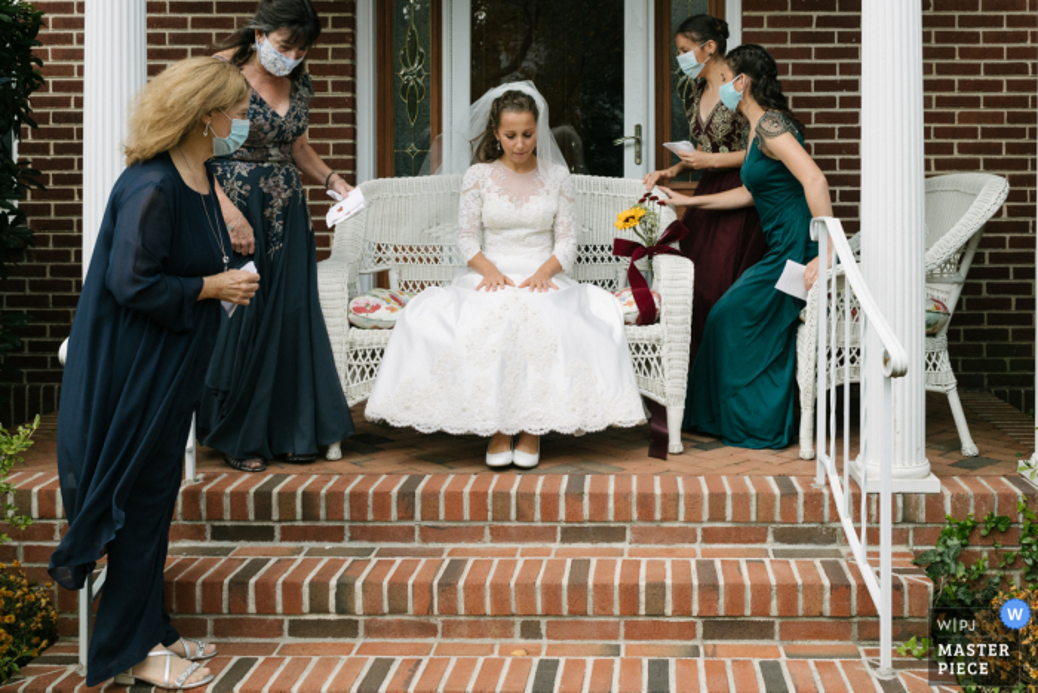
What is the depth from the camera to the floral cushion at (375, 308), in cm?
415.2
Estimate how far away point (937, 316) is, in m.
4.039
